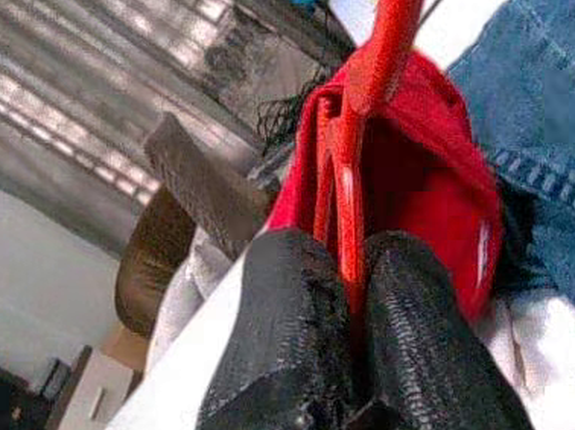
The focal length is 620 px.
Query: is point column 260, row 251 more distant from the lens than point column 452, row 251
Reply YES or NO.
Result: NO.
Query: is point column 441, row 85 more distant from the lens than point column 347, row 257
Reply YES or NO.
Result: YES.
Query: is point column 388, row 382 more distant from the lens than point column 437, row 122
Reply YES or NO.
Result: NO.
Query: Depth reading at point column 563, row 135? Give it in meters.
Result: 0.226 meters.
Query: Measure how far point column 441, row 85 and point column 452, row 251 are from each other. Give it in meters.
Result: 0.061 meters.
